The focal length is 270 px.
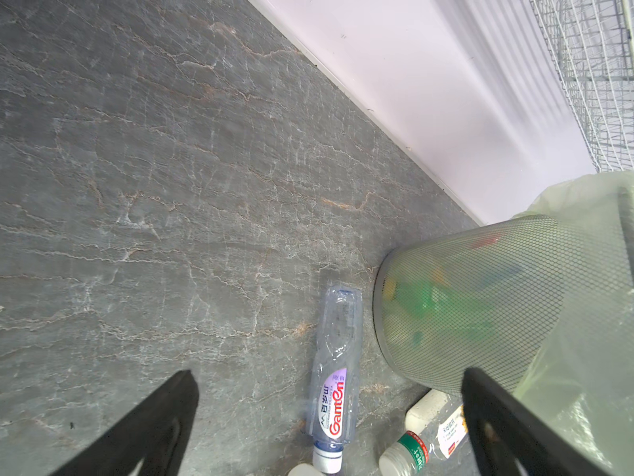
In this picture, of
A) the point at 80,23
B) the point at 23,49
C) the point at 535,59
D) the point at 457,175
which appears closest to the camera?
the point at 23,49

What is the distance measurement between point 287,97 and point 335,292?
0.259 m

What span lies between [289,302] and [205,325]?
0.098 meters

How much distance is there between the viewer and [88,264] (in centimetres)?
22.4

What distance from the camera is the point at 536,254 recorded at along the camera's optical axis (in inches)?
10.41

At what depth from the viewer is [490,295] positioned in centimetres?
29.1

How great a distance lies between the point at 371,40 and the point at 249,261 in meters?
0.363

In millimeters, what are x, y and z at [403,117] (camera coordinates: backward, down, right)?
(-514, -219, 168)

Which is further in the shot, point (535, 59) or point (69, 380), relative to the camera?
point (535, 59)

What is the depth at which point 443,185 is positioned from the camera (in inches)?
24.34

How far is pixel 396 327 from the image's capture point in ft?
1.241

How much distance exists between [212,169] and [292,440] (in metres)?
0.298

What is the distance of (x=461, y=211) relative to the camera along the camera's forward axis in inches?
25.86

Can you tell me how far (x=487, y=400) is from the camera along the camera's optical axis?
7.8cm

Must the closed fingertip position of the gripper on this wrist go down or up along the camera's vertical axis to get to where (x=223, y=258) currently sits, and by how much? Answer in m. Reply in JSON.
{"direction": "up", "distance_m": 0.029}

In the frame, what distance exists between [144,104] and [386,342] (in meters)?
0.403

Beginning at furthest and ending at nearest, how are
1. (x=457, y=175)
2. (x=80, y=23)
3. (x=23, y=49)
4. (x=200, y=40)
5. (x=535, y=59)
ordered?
(x=457, y=175), (x=535, y=59), (x=200, y=40), (x=80, y=23), (x=23, y=49)

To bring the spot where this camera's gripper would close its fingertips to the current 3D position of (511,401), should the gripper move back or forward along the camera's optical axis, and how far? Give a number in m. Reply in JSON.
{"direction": "back", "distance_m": 0.020}

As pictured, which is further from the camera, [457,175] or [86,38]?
[457,175]

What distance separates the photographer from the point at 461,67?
1.356 feet

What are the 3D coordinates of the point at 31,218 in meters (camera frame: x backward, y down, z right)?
(-0.209, -0.014, -0.217)

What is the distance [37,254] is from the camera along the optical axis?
0.208m

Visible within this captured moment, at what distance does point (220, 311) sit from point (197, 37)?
29.2 centimetres

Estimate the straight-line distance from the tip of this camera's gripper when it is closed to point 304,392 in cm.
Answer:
26.2

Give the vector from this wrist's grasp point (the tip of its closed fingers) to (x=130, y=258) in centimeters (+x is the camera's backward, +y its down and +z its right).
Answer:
(-14.7, -3.3, -16.7)

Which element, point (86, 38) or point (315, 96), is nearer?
point (86, 38)

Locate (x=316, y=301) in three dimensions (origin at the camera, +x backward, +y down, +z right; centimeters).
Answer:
(-35.6, 7.8, 0.0)
